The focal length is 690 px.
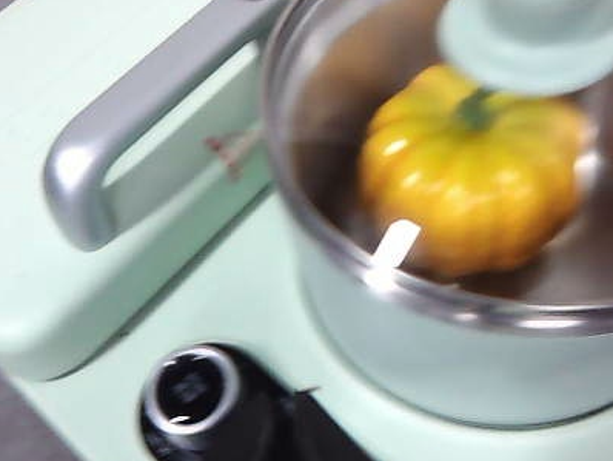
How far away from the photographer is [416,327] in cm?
19.2

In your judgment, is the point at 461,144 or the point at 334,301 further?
the point at 461,144

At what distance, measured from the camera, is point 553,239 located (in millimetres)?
280

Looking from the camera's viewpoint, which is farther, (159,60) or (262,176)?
(262,176)

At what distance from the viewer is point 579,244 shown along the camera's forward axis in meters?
0.278

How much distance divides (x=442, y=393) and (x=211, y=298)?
10.5 centimetres

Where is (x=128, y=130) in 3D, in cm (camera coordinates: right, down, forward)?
(-6.3, -3.6, 24.7)

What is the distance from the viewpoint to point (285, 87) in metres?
0.231

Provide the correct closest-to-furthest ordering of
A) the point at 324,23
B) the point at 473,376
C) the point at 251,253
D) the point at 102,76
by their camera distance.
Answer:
the point at 473,376 → the point at 324,23 → the point at 251,253 → the point at 102,76

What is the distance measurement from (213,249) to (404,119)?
0.100 m

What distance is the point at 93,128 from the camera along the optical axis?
0.804ft

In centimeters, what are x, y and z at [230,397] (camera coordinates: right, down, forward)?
(-2.7, 5.8, 24.1)

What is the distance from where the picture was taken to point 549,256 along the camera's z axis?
27.7 centimetres

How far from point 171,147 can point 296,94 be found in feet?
0.226

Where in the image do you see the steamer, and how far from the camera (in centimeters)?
(468, 353), 19.3 centimeters

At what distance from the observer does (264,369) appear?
26.6 cm

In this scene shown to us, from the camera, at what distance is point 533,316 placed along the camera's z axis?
170 millimetres

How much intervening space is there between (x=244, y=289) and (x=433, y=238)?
84mm

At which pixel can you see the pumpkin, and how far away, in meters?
(478, 178), 0.241 meters
